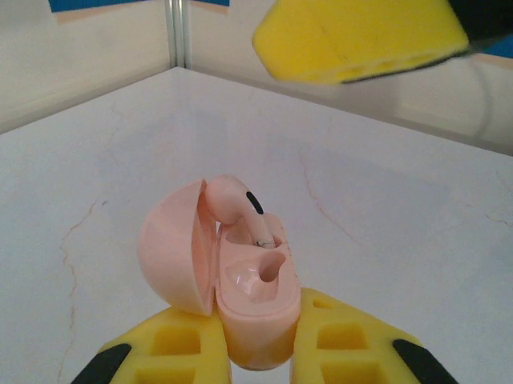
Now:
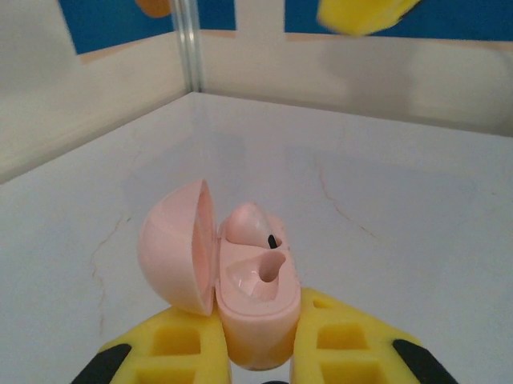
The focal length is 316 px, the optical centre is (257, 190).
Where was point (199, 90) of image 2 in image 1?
[185, 65]
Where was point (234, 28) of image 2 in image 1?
[227, 4]
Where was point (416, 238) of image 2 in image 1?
[394, 244]
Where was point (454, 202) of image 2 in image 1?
[431, 211]
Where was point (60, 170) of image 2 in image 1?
[28, 140]
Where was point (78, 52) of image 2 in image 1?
[53, 9]
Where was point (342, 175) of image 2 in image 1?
[326, 174]
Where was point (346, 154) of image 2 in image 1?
[331, 151]
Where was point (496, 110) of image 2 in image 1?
[475, 122]
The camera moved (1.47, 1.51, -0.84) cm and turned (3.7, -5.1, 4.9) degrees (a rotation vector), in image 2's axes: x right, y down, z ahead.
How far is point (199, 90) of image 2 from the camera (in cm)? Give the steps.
In image 1: (185, 65)
Lens distortion: small
With the camera's turn undone = (185, 65) rotated by (-3.7, 5.1, -4.9) degrees = (206, 95)
Shift in x = 206 - 199 = 7 px, too small to triangulate
Estimated depth ≈ 78.6 cm
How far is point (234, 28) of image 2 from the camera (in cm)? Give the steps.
In image 1: (227, 4)
Lens distortion: small
With the camera's turn undone = (227, 4) rotated by (-3.7, 5.1, -4.9) degrees = (241, 33)
Shift in x = 241 - 234 = 7 px, too small to triangulate
Estimated depth ≈ 67.5 cm
